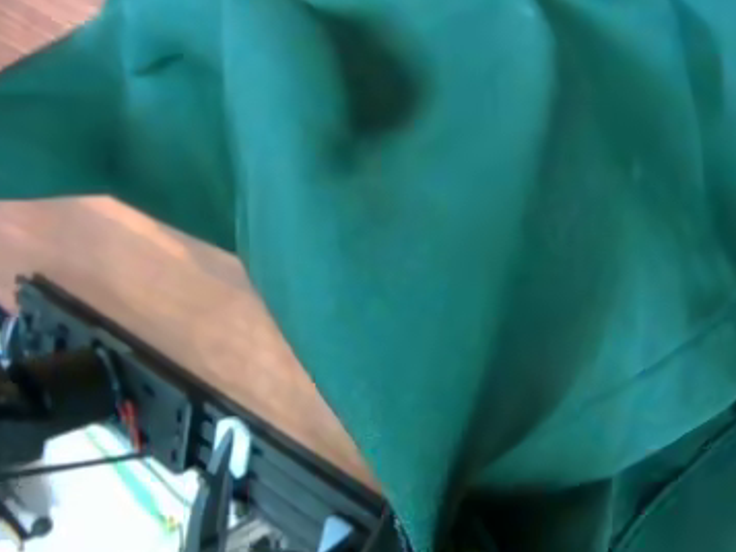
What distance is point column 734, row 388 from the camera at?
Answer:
245 mm.
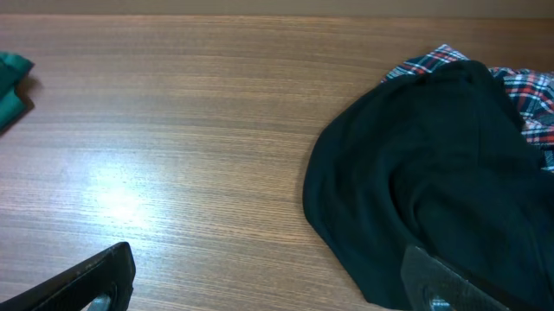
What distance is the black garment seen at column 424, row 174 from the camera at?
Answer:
272 mm.
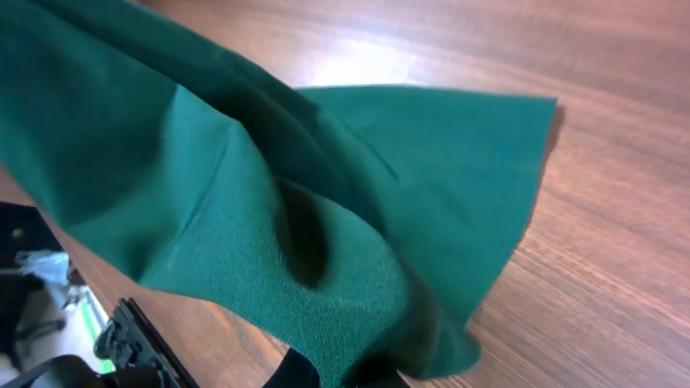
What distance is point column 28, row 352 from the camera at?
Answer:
2017 mm.
